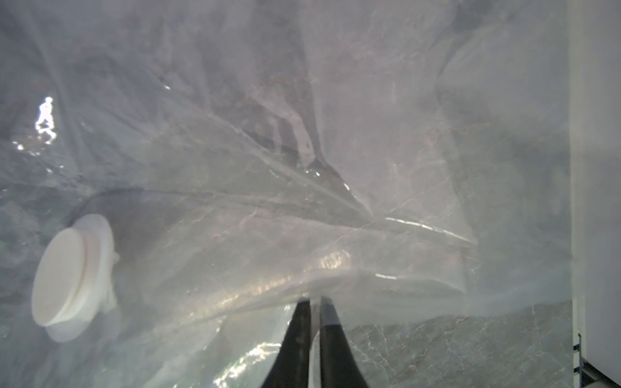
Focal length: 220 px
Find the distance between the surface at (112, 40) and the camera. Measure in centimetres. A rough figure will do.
I'd estimate 10 centimetres.

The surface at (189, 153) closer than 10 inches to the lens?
yes

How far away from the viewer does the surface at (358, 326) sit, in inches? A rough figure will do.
About 6 inches from the camera.

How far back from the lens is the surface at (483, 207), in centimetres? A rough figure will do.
The surface at (483, 207) sits about 15 centimetres away.

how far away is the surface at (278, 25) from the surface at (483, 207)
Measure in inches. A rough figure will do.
Estimated: 7 inches.

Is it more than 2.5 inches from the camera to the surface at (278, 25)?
yes

